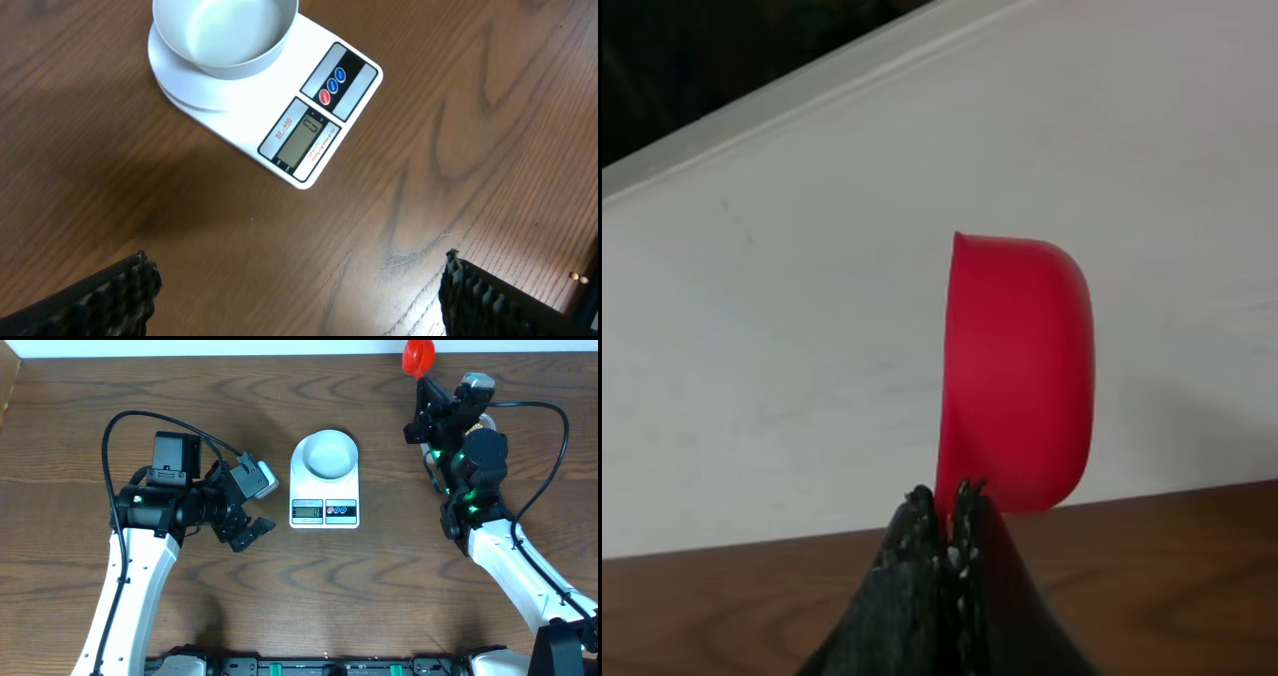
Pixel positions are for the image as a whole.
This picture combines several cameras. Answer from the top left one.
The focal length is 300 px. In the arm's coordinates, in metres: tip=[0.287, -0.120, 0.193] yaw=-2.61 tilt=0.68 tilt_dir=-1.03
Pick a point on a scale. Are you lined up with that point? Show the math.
Scale: pixel (317, 111)
Going straight down, the gripper lands at: (300, 249)
Offset right in the image ≈ 0.016 m
Offset up in the image ≈ 0.132 m
Image right, in the arm's axes = (cos(yaw), sin(yaw)) = (cos(-2.61), sin(-2.61)) = (-0.862, -0.507)
Image up, in the arm's axes = (-sin(yaw), cos(yaw)) = (0.507, -0.862)
Move = offset right × image right + offset up × image up = 0.016 × (-0.862, -0.507) + 0.132 × (0.507, -0.862) = (0.053, -0.122) m
Goal = tip + move = (0.287, -0.120) + (0.053, -0.122) = (0.340, -0.242) m
Distance to move = √(0.053² + (-0.122)²) = 0.133 m
Lined up (within 0.02 m)? 0.133 ≥ 0.02, so no
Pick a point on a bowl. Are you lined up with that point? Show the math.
Bowl: pixel (224, 34)
Going straight down, the gripper lands at: (300, 249)
Offset right in the image ≈ -0.073 m
Offset up in the image ≈ 0.198 m
Image right, in the arm's axes = (cos(yaw), sin(yaw)) = (cos(-2.61), sin(-2.61)) = (-0.862, -0.507)
Image up, in the arm's axes = (-sin(yaw), cos(yaw)) = (0.507, -0.862)
Move = offset right × image right + offset up × image up = -0.073 × (-0.862, -0.507) + 0.198 × (0.507, -0.862) = (0.163, -0.134) m
Goal = tip + move = (0.287, -0.120) + (0.163, -0.134) = (0.450, -0.254) m
Distance to move = √(0.163² + (-0.134)²) = 0.211 m
Lined up (within 0.02 m)? 0.211 ≥ 0.02, so no
